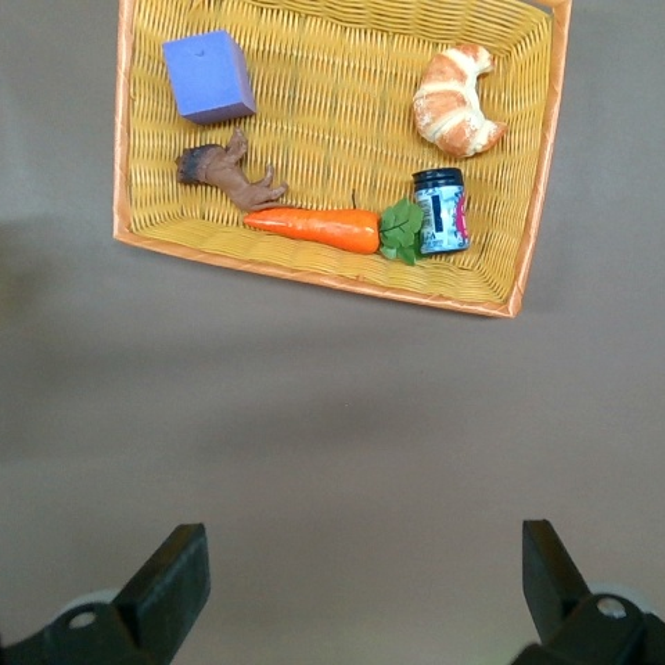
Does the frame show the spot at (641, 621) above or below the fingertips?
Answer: below
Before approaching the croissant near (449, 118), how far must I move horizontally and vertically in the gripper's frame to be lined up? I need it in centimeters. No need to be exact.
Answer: 6 centimeters to the right and 22 centimeters up
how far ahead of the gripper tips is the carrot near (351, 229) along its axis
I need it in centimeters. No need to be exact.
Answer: approximately 37 centimeters
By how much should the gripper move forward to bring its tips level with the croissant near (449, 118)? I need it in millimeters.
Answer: approximately 351 millimeters
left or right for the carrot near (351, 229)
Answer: left
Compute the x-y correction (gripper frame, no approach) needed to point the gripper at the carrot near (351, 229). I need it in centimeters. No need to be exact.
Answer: 4 centimeters to the left and 12 centimeters up
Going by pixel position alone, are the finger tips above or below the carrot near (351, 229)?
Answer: below
